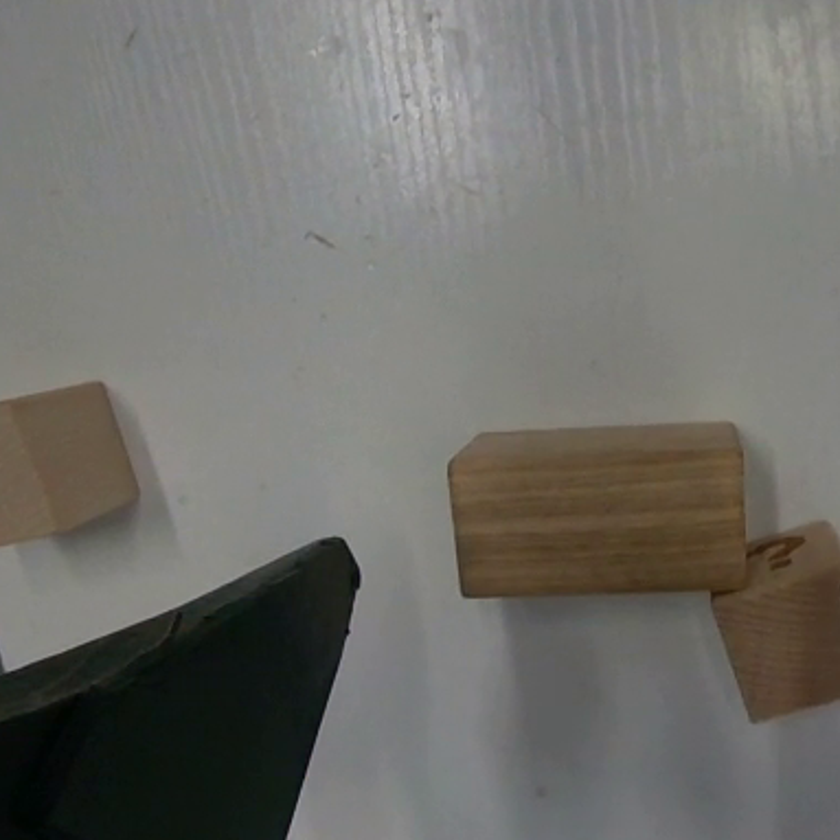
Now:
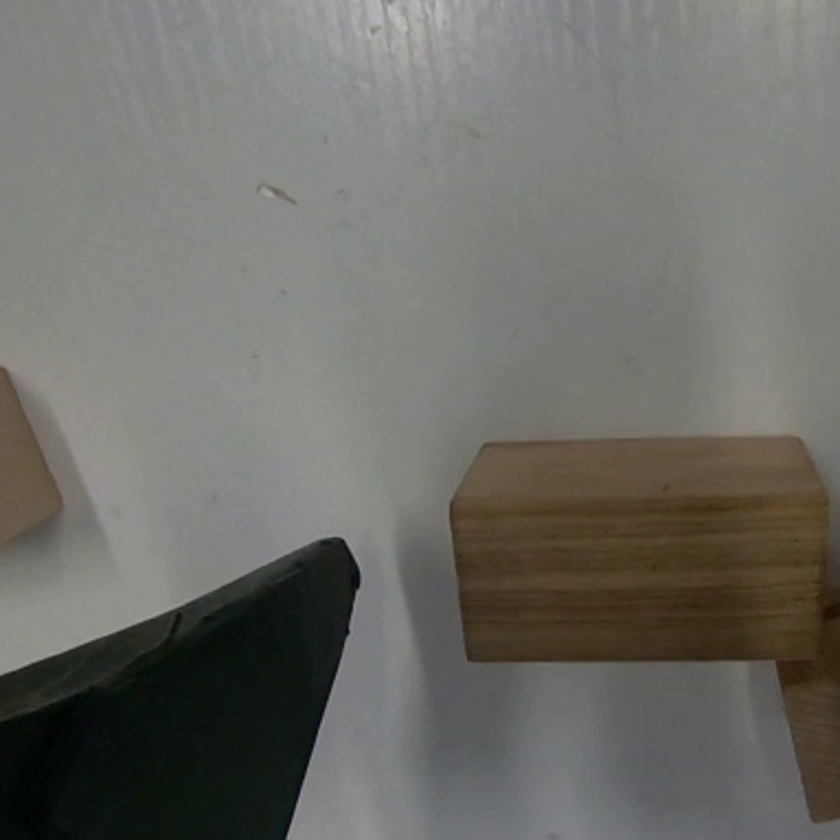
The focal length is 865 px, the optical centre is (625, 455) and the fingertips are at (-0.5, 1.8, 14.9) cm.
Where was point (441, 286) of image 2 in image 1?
[445, 308]
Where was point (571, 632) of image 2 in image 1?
[544, 569]
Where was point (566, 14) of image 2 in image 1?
[538, 101]
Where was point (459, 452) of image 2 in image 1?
[459, 440]
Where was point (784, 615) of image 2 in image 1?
[714, 550]
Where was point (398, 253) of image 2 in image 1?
[412, 283]
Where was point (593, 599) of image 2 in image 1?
[561, 540]
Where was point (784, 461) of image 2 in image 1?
[714, 433]
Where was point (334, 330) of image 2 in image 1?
[362, 345]
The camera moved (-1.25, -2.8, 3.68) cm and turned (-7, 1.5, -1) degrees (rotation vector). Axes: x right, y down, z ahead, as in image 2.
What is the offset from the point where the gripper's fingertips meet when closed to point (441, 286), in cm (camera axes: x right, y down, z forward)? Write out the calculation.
Match in image 1: (445, 308)
Lens distortion: small
Without the rotation = (445, 308) rotated by (7, -1.5, 1) degrees = (419, 192)
Shift in y = 192 - 286 = -94 px
Pixels from centre = 192 - 455 = -263 px
Depth = (focal length * move down - pixels from centre * move ahead) / shift = (865 * (-2.8) - (-263) * 3.68) / (-94) = (-2422 - (-967.84)) / (-94) = -1454.16 / (-94) = 15.5 cm
Right of the camera = (x - centre x) * depth / focal length = (441 - 625) * 15.5 / 865 = -3.3 cm
Down from the camera = (y - centre y) * depth / focal length = (286 - 455) * 15.5 / 865 = -3.0 cm
From the fingertips = (right, down, depth) - fingertips = (-3.3, -3.0, 15.5) - (-0.5, 1.8, 14.9) = (-2.8, -4.8, 0.6) cm
Between the fingers? no
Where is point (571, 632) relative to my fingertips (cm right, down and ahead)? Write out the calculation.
Match in image 1: (544, 569)
Lens distortion: small
Without the rotation = (544, 569) rotated by (7, -1.5, 1) degrees = (521, 461)
Shift in y = 461 - 632 = -171 px
Pixels from centre = 461 - 455 = 6 px
Depth = (focal length * move down - pixels from centre * move ahead) / shift = (865 * (-2.8) - 6 * 3.68) / (-171) = (-2422 - 22.08) / (-171) = -2444.08 / (-171) = 14.3 cm
Right of the camera = (x - centre x) * depth / focal length = (571 - 625) * 14.3 / 865 = -0.9 cm
Down from the camera = (y - centre y) * depth / focal length = (632 - 455) * 14.3 / 865 = 2.9 cm
From the fingertips = (right, down, depth) - fingertips = (-0.9, 2.9, 14.3) - (-0.5, 1.8, 14.9) = (-0.4, 1.1, -0.6) cm
Between the fingers? yes
